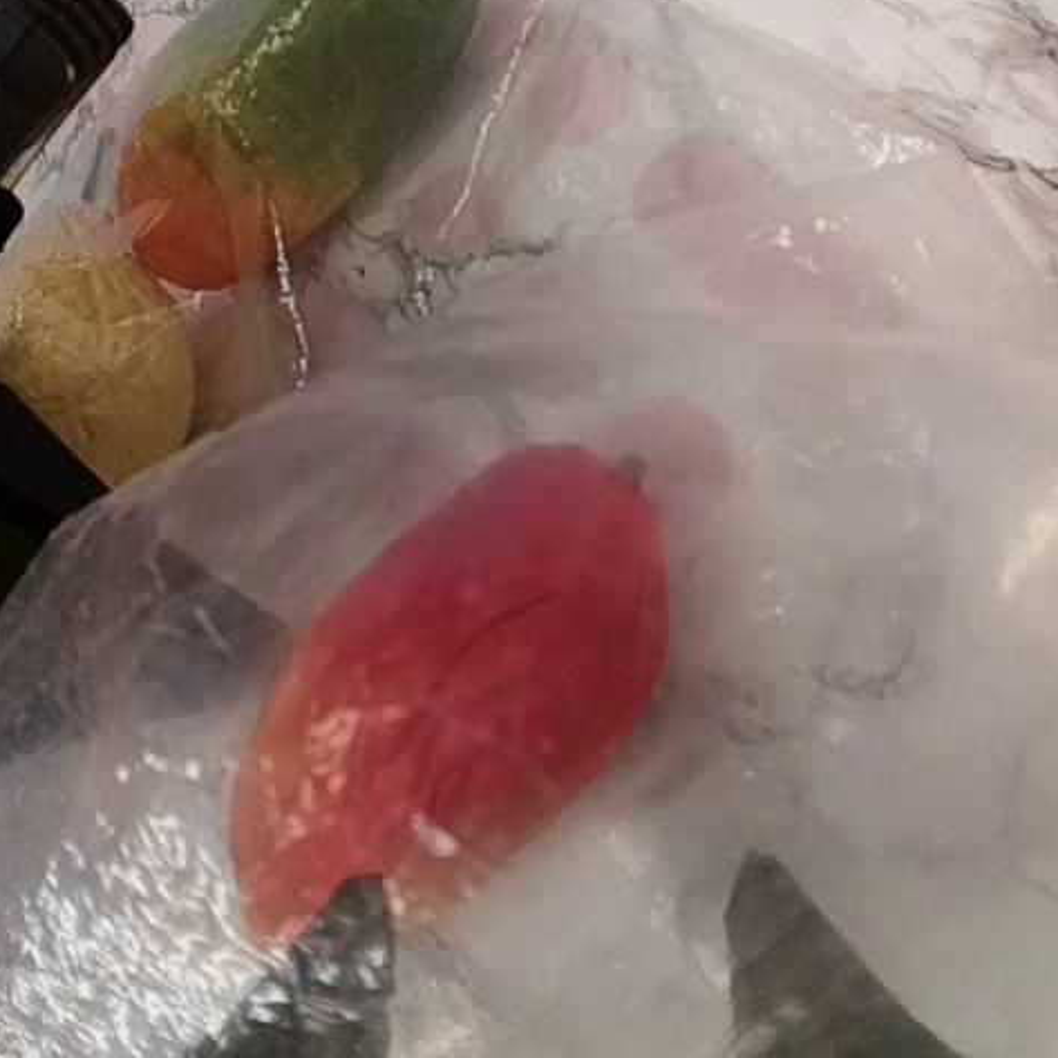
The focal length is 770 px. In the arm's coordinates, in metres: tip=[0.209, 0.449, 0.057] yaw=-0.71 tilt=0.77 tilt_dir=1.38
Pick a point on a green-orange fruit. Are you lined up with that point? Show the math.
Green-orange fruit: pixel (289, 90)
Going straight down, the gripper lands at: (662, 833)
Error right in the image ≈ -0.069 m
Error up in the image ≈ 0.161 m
Image right, in the arm's axes = (cos(yaw), sin(yaw)) = (cos(-0.71), sin(-0.71)) = (0.758, -0.652)
Image up, in the arm's axes = (-sin(yaw), cos(yaw)) = (0.652, 0.758)
Move = error right * image right + error up * image up = -0.069 * (0.758, -0.652) + 0.161 * (0.652, 0.758) = (0.053, 0.167) m
New position = tip + move = (0.209, 0.449) + (0.053, 0.167) = (0.262, 0.616) m
Length of the move = sqrt(0.053^2 + 0.167^2) = 0.175 m
Lined up (within 0.02 m)? 0.175 >= 0.02, so no
